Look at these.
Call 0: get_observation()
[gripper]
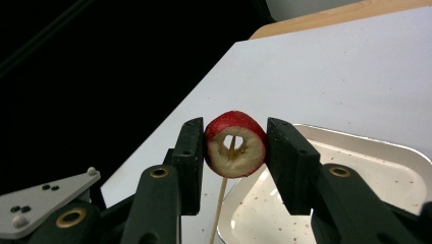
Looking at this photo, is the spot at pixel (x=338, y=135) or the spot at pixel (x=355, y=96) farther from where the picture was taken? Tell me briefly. The farther one is the spot at pixel (x=355, y=96).
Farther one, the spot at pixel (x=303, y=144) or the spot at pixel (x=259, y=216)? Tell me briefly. The spot at pixel (x=259, y=216) is more distant.
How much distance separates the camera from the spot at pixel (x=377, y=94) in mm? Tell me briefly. The camera is 236 millimeters from the spot at pixel (x=377, y=94).
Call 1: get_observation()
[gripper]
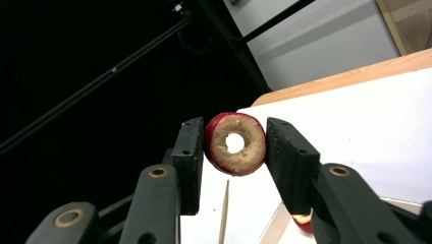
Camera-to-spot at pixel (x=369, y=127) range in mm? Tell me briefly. It's roughly 273 millimeters from the lens.
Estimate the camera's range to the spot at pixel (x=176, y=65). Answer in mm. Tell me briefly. Depth: 1329 millimeters.
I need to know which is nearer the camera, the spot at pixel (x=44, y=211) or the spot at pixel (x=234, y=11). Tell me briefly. The closer one is the spot at pixel (x=44, y=211).
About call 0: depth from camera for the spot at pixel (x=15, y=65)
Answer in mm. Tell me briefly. Roughly 961 millimeters.
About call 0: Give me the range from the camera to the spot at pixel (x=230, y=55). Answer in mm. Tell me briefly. Approximately 573 millimeters.
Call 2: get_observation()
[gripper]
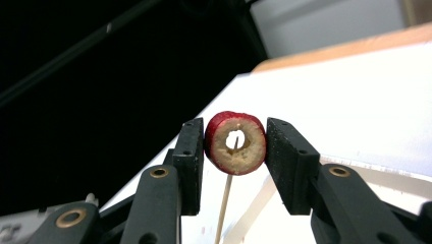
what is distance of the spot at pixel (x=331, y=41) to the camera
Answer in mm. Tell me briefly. About 1412 millimeters.
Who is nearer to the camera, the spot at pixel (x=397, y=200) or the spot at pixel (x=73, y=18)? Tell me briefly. The spot at pixel (x=397, y=200), by the look of it.
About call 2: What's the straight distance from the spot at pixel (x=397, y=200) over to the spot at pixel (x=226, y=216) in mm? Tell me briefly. About 164 millimeters apart.
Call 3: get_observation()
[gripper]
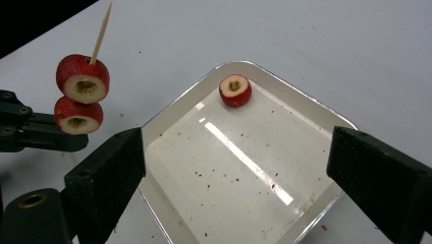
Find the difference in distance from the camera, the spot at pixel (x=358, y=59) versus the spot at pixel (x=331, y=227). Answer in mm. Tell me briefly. 62 millimeters, approximately.
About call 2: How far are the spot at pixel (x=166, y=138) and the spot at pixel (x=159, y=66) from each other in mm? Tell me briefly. The distance is about 420 millimeters.
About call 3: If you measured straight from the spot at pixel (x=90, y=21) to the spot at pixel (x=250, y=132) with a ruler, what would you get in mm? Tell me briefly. ~359 millimeters
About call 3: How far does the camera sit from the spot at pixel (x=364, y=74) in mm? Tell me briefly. Close to 196 millimeters.
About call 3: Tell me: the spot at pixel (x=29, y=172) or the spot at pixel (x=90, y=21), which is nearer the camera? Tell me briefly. Closer: the spot at pixel (x=29, y=172)
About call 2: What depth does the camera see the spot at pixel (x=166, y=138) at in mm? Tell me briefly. The depth is 1317 millimeters.
